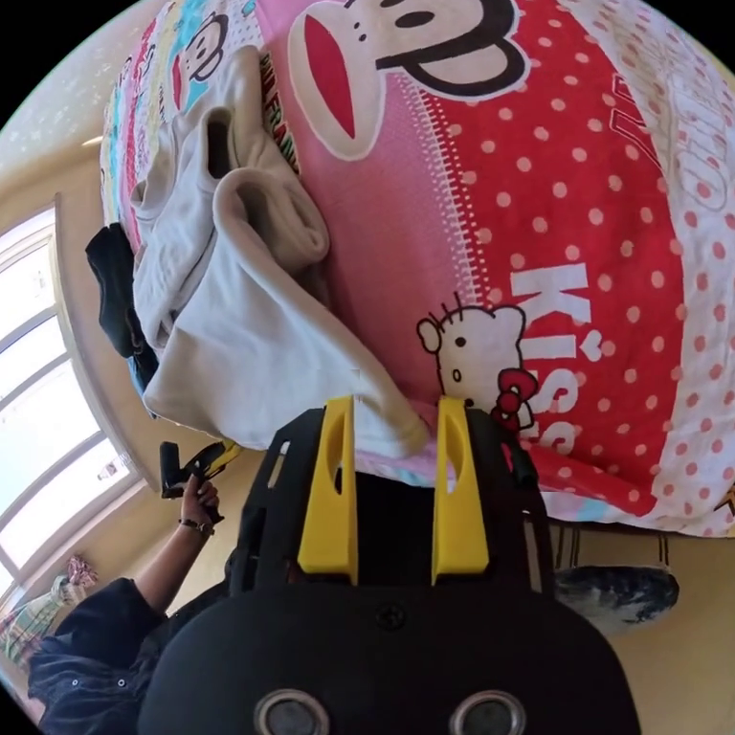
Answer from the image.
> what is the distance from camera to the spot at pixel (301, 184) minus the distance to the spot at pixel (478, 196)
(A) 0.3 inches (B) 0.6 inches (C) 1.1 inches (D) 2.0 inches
(D) 2.0 inches
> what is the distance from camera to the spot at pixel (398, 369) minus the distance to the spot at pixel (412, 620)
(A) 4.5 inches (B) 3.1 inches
(A) 4.5 inches
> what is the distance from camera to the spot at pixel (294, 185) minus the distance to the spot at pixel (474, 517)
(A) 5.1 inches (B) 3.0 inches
(B) 3.0 inches
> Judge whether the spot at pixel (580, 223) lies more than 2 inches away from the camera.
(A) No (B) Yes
(B) Yes
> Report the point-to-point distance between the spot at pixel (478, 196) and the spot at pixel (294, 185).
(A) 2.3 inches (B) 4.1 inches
(B) 4.1 inches
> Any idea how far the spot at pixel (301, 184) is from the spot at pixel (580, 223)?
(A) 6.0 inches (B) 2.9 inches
(A) 6.0 inches
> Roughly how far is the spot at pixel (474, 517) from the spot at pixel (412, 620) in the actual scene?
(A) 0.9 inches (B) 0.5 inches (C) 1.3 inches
(C) 1.3 inches
